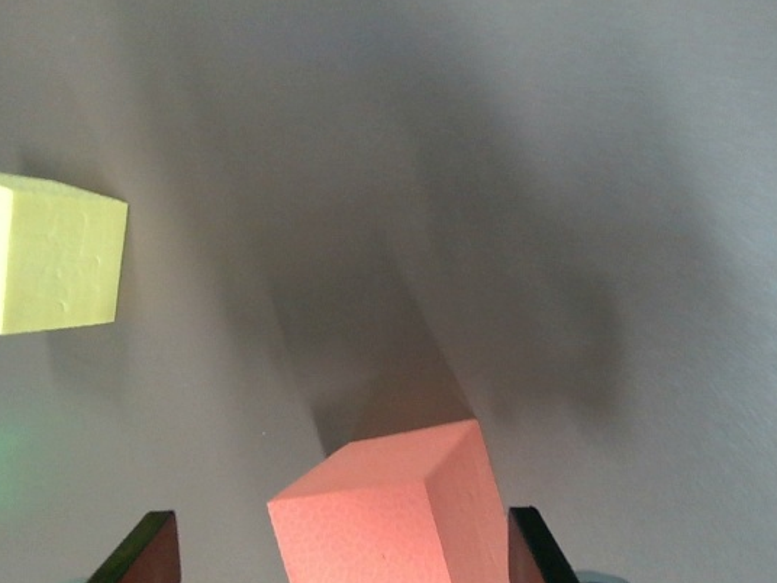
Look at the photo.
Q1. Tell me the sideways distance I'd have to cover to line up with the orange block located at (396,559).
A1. right by 1.5 cm

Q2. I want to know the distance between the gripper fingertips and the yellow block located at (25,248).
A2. approx. 18.7 cm

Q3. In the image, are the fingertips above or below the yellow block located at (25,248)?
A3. below

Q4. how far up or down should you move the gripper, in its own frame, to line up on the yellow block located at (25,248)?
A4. up by 7.9 cm

